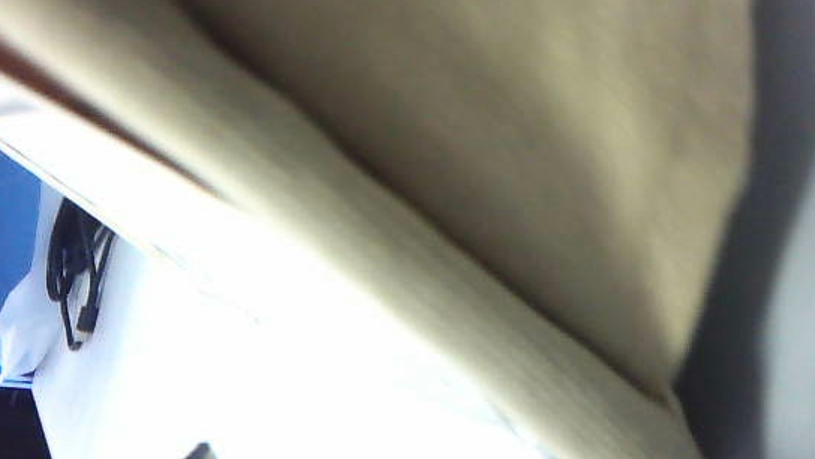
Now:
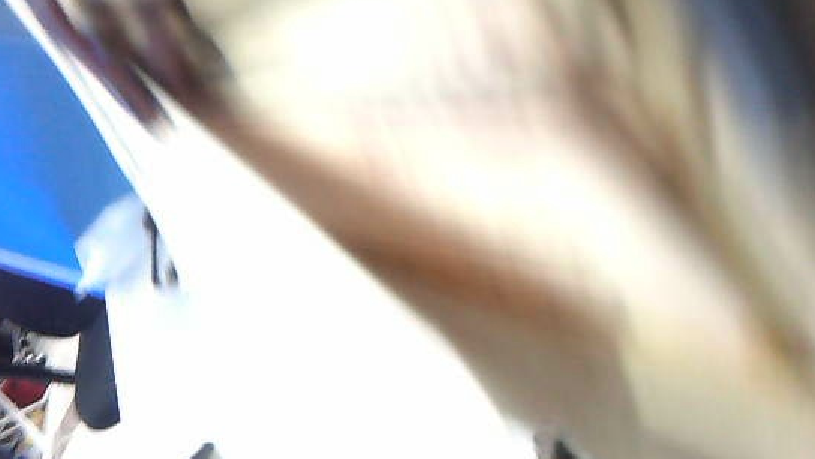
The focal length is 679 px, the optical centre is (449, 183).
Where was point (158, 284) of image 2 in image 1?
[75, 345]
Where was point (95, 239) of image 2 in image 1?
[3, 326]
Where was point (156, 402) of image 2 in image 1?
[89, 448]
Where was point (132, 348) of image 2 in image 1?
[61, 417]
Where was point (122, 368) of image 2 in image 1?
[54, 441]
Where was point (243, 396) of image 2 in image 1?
[163, 390]
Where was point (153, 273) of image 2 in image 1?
[69, 337]
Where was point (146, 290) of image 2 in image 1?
[67, 359]
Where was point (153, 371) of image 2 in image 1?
[82, 423]
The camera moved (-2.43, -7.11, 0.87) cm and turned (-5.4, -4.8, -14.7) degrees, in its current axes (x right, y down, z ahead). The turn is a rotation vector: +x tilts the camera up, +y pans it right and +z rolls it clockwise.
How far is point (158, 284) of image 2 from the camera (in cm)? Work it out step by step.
Match in image 1: (75, 345)
Lens distortion: small
Without the rotation = (75, 345) rotated by (5.4, 4.8, 14.7) degrees = (130, 187)
Shift in y = 187 - 284 = -97 px
Pixels from centre = 187 - 183 = 4 px
Depth = (focal length · move down - pixels from centre · move ahead) / shift = (679 · (-7.11) - 4 · 0.87) / (-97) = (-4827.69 - 3.48) / (-97) = -4831.17 / (-97) = 49.8 cm
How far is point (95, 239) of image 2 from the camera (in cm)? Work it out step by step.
Match in image 1: (3, 326)
Lens distortion: small
Without the rotation = (3, 326) rotated by (5.4, 4.8, 14.7) degrees = (71, 152)
Shift in y = 152 - 239 = -87 px
Pixels from centre = 152 - 183 = -31 px
Depth = (focal length · move down - pixels from centre · move ahead) / shift = (679 · (-7.11) - (-31) · 0.87) / (-87) = (-4827.69 - (-26.97)) / (-87) = -4800.72 / (-87) = 55.2 cm
